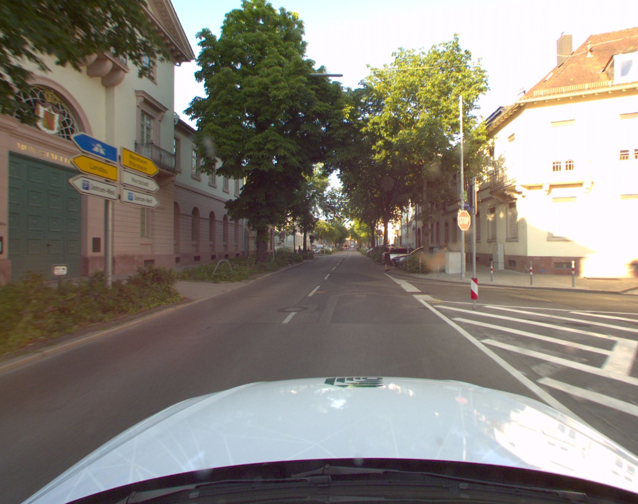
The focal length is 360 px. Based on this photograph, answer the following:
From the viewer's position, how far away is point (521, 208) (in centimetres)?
1712

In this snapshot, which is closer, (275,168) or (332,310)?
(332,310)

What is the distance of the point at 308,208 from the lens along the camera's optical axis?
112 feet

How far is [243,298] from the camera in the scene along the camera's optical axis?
445 inches

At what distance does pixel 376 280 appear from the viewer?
660 inches

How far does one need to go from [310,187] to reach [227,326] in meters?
29.4

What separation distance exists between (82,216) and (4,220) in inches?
141

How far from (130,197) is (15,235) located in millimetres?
6501

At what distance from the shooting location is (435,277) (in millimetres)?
17475

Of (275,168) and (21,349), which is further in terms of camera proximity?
(275,168)

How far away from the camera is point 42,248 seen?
1438cm

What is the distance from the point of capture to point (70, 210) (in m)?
15.7

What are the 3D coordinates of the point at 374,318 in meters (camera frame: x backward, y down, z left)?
(-7.45, 1.38, -1.20)

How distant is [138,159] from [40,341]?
5.58m

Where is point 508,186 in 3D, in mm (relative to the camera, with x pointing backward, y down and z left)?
(-16846, -3216, -9450)

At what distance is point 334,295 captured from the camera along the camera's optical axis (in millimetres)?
11509

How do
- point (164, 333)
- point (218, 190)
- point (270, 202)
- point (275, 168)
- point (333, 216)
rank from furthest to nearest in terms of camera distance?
1. point (333, 216)
2. point (218, 190)
3. point (270, 202)
4. point (275, 168)
5. point (164, 333)

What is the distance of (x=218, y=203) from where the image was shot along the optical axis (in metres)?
31.2

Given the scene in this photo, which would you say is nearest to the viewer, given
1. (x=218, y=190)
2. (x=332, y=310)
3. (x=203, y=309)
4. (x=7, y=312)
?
(x=7, y=312)

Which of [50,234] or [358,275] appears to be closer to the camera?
[50,234]

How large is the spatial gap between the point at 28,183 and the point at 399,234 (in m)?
56.9

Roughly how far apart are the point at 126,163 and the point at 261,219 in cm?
1262

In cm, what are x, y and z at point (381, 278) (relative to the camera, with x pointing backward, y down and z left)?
(-1764, 132, -320)
